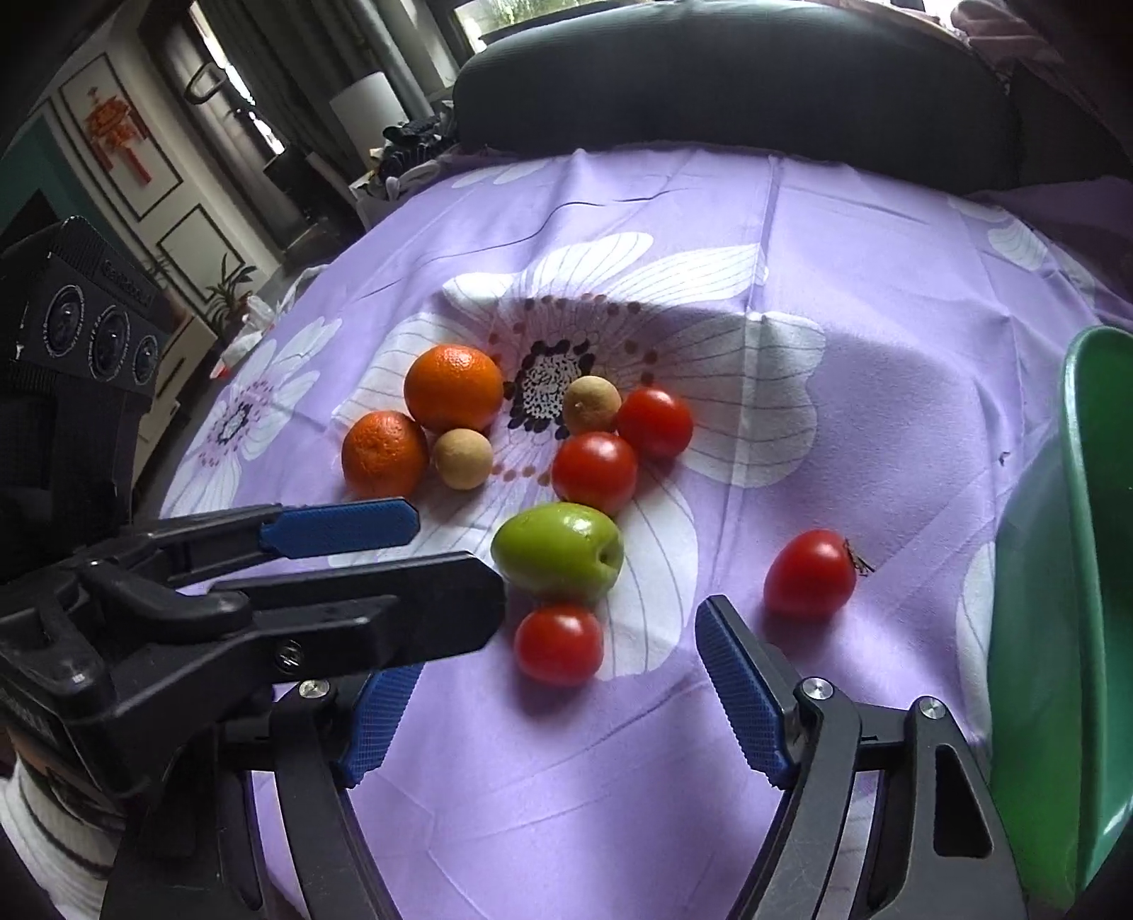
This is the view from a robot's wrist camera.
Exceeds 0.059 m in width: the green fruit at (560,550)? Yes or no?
no
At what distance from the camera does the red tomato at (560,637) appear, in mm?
approximately 124 mm
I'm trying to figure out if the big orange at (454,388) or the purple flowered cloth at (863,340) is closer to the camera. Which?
the purple flowered cloth
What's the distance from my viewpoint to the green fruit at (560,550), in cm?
approximately 13.0 cm
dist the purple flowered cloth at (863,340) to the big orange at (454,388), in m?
approximately 0.171 m
